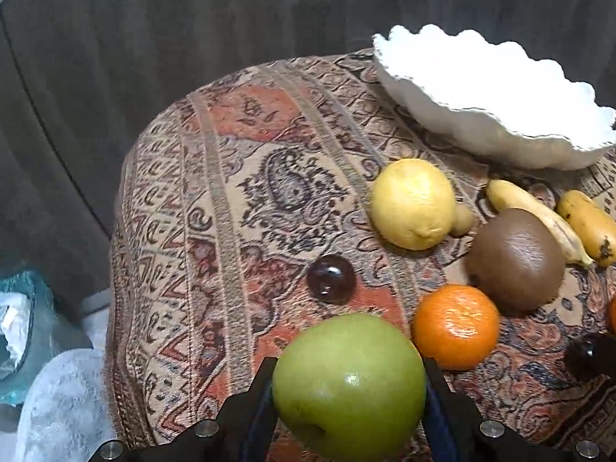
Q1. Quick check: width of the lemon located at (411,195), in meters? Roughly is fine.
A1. Approximately 0.05 meters

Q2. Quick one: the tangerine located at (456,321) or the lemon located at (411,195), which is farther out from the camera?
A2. The lemon

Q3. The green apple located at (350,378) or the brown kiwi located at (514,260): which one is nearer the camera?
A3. The green apple

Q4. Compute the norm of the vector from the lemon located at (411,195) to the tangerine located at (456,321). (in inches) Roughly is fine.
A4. Approximately 3 inches

